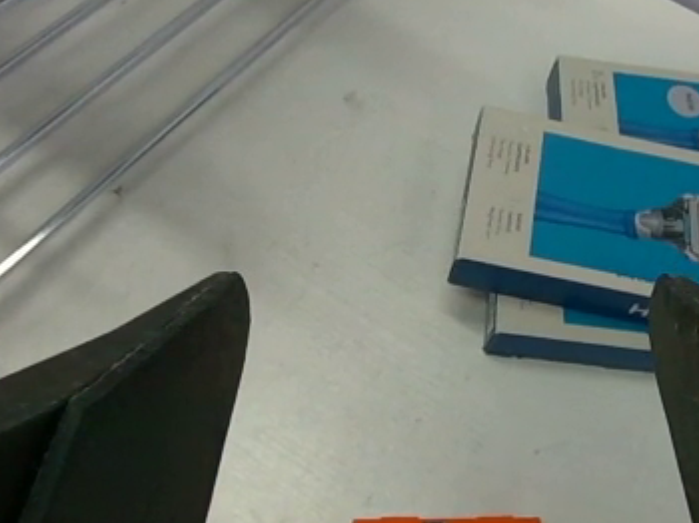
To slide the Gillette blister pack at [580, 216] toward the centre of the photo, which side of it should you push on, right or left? right
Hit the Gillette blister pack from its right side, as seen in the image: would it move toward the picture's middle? yes
